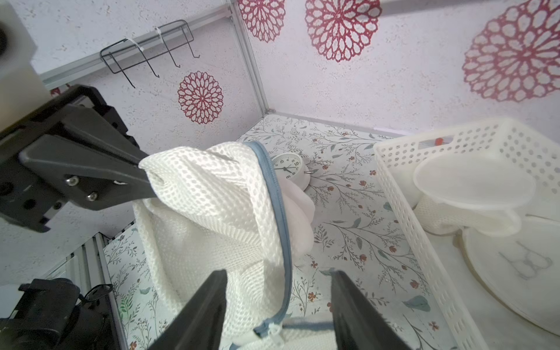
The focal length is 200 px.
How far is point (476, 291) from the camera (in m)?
0.278
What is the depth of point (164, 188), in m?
0.133
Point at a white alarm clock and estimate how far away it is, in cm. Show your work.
Location: (290, 168)
Opposite edges: (273, 157), (310, 177)
Apparent span = sqrt((310 - 273)^2 + (177 - 157)^2) = 42 px
True span: about 11.4 cm
Distance from the camera = focal length * true span / apparent span = 200 * 11.4 / 42 = 54.3 cm
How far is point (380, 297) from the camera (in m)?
0.304
